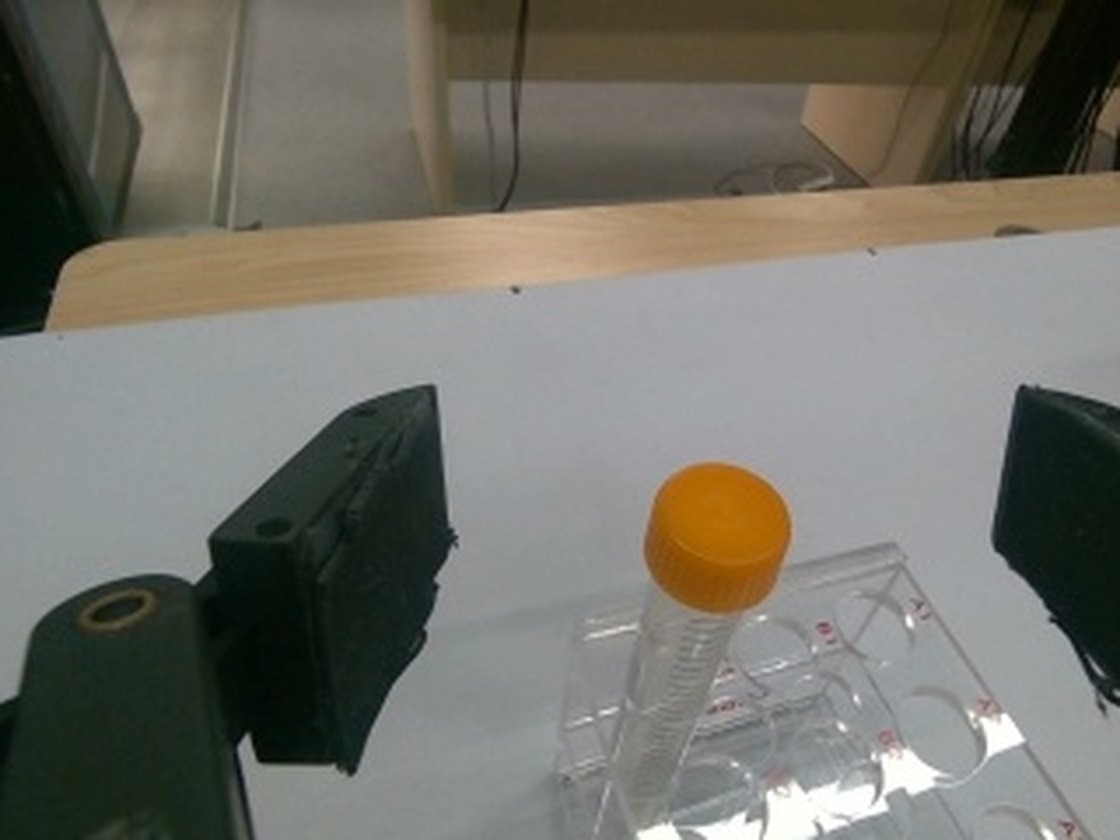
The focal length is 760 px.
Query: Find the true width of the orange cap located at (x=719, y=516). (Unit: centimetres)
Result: approx. 1.9 centimetres
